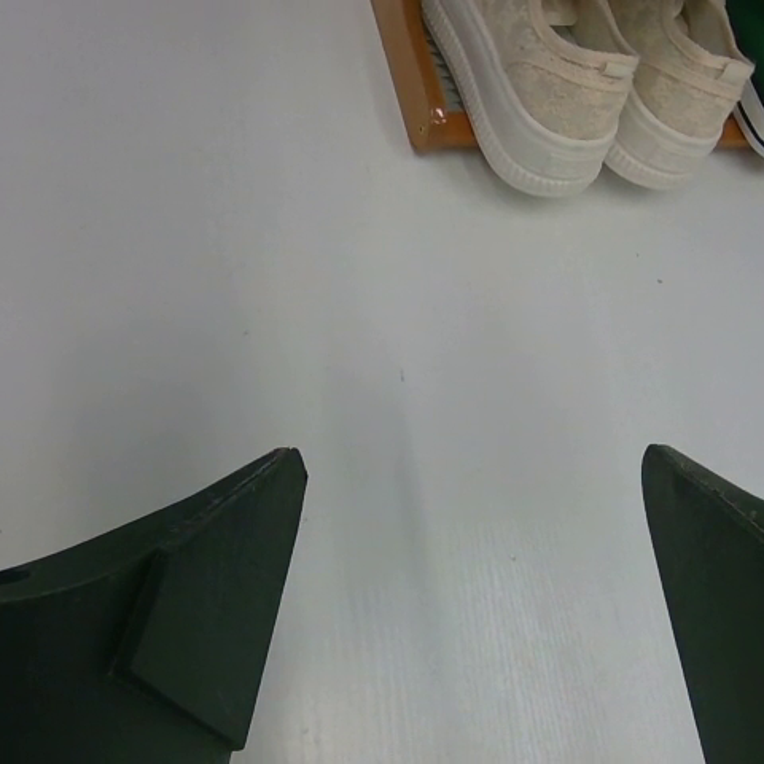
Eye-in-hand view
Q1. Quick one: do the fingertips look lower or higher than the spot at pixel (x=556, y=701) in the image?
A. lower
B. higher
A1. B. higher

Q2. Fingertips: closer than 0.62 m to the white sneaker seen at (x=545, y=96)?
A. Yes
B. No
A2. A. Yes

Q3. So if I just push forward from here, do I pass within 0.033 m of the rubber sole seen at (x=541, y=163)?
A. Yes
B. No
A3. B. No

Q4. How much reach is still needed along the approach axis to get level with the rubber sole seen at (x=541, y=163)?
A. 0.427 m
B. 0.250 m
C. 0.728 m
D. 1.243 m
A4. B. 0.250 m

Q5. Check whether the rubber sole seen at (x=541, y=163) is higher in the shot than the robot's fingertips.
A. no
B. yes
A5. B. yes

